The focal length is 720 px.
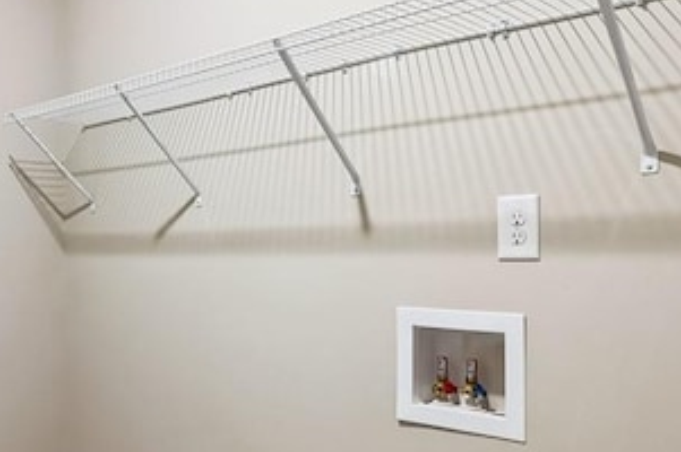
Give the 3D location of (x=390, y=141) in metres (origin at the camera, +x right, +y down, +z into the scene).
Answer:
(0.10, -0.19, 1.66)

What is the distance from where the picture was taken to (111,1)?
7.71 ft

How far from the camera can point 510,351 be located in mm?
1470

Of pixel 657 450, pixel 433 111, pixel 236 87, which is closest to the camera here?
pixel 657 450

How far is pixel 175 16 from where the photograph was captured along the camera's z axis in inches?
84.4

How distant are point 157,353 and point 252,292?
47 centimetres

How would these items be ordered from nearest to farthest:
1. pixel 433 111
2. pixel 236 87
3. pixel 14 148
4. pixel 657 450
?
pixel 657 450
pixel 433 111
pixel 236 87
pixel 14 148

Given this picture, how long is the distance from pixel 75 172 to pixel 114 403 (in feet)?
2.70

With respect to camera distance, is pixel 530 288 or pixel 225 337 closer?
pixel 530 288

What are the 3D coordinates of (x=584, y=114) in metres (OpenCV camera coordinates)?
(0.43, -0.20, 1.40)

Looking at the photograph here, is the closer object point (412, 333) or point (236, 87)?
point (412, 333)

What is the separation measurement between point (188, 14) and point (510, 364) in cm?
134

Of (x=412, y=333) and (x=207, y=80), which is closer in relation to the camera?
(x=412, y=333)

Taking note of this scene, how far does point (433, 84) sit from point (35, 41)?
1563 mm

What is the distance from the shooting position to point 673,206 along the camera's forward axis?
1318 millimetres

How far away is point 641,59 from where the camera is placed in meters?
1.35

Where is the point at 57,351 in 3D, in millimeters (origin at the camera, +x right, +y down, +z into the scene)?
(-1023, 453, 2456)

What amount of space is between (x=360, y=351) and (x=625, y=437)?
0.58m

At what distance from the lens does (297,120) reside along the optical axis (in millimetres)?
1817

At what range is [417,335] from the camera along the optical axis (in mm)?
1617

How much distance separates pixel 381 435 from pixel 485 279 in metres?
0.44

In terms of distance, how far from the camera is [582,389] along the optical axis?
1394 mm

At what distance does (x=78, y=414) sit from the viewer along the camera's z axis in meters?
2.42
